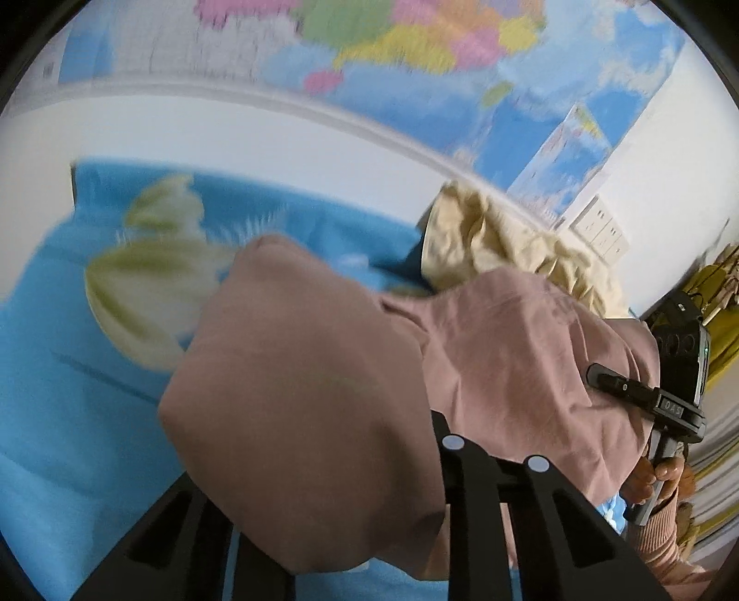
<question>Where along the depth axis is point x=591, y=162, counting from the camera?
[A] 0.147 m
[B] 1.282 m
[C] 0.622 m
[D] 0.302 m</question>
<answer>D</answer>
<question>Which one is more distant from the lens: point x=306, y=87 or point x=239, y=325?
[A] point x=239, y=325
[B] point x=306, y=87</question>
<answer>B</answer>
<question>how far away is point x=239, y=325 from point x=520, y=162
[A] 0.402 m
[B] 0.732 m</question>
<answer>A</answer>
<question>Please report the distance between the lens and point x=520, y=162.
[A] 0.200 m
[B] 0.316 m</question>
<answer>B</answer>
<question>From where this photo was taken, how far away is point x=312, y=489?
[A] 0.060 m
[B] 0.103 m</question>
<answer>A</answer>
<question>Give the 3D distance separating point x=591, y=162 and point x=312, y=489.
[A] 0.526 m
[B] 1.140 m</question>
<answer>A</answer>
